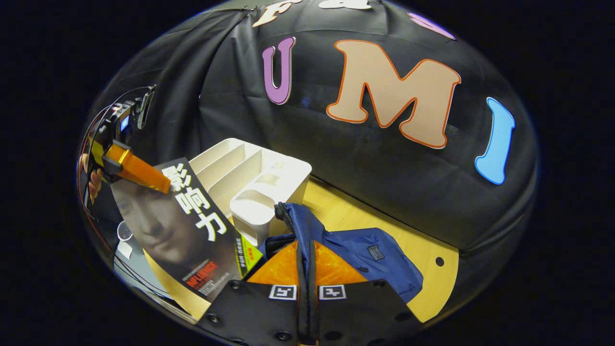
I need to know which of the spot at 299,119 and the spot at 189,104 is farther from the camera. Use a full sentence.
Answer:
Out of the spot at 299,119 and the spot at 189,104, the one further from the camera is the spot at 189,104.
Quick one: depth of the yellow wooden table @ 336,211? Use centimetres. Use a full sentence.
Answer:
The distance between the camera and the yellow wooden table @ 336,211 comes out to 55.0 centimetres.
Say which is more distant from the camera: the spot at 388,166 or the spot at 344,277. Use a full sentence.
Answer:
Comparing how far the spot at 388,166 and the spot at 344,277 are from the camera, the farther is the spot at 388,166.
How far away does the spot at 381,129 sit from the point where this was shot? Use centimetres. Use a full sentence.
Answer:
The camera is separated from the spot at 381,129 by 38.7 centimetres.
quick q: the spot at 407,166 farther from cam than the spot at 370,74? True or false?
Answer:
true
